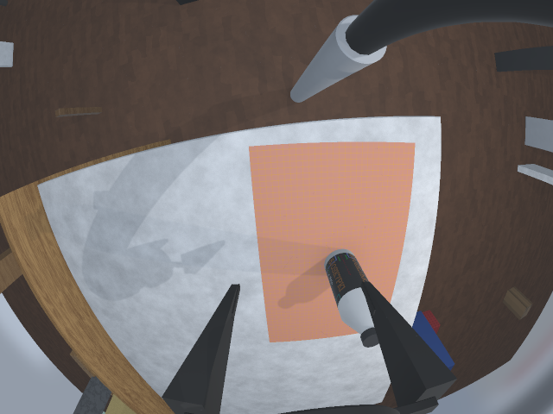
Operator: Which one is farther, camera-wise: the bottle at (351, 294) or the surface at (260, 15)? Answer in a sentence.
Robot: The surface at (260, 15) is deeper.
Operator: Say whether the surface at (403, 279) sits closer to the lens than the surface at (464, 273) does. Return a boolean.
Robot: true
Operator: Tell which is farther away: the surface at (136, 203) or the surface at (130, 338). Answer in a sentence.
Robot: The farther one is the surface at (130, 338).
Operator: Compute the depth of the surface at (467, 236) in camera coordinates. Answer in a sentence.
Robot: The camera is 156.3 centimetres from the surface at (467, 236).
